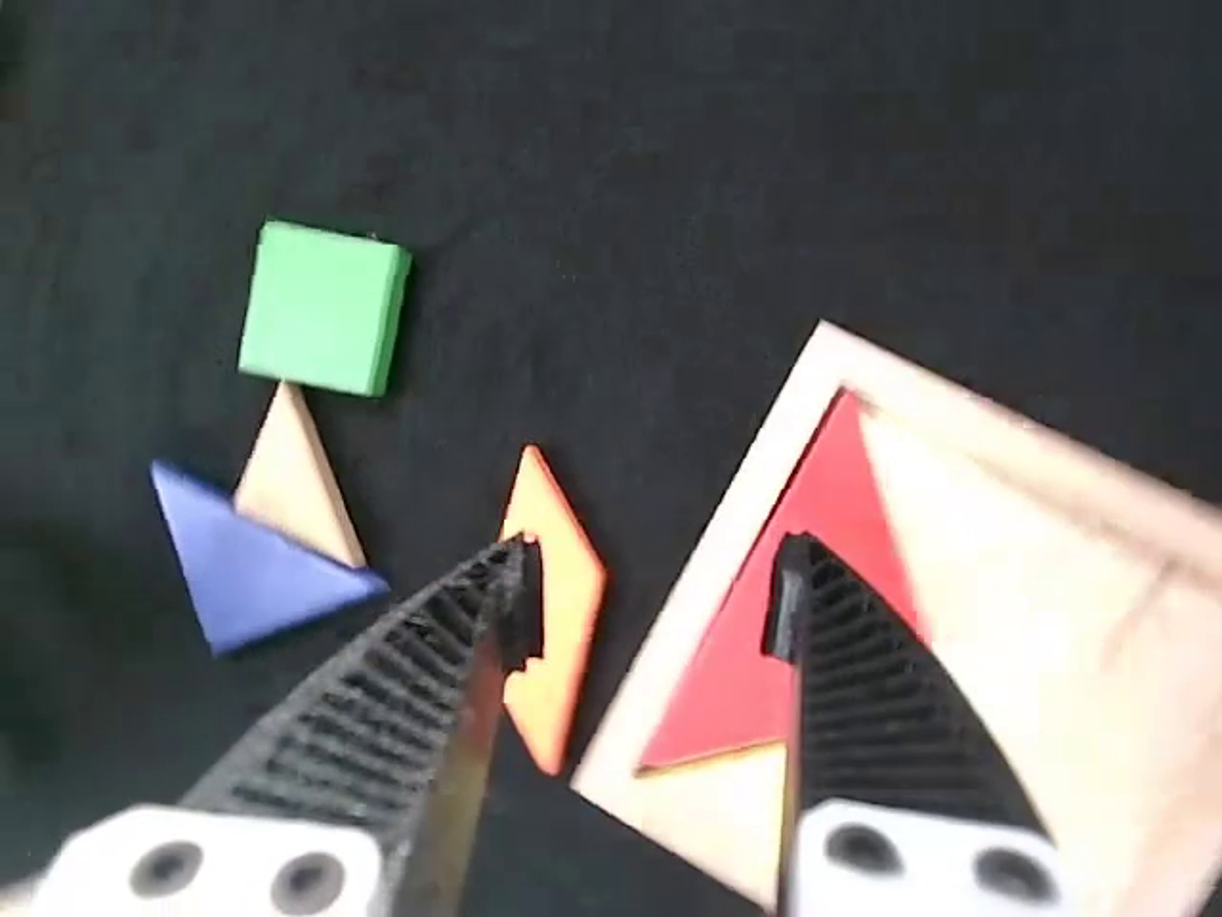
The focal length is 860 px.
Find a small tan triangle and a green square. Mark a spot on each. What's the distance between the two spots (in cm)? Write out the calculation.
Small tan triangle: at (298, 478), depth ≈ 21.4 cm
Green square: at (325, 306), depth ≈ 20.5 cm
Offset in the image plane ≈ 4.2 cm
Depth offset = 21.4 - 20.5 = 0.9 cm
Total distance = √(offset in the image plane² + depth offset²) = √(4.2² + 0.9²) = 4.3 cm
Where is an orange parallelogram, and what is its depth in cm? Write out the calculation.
Location: (564, 661)
Edge pixels: (551, 470), (558, 774)
Size in the image = √((558 - 551)² + (774 - 470)²) = 304 px
Real size ≈ 7.3 cm
Distance from the camera = focal length · real size / size in the image = 860 · 7.3 / 304 = 20.7 cm
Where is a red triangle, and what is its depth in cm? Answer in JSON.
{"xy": [736, 669], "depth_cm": 19.7}
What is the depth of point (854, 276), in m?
0.192
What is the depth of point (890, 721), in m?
0.093
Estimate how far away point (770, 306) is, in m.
0.195
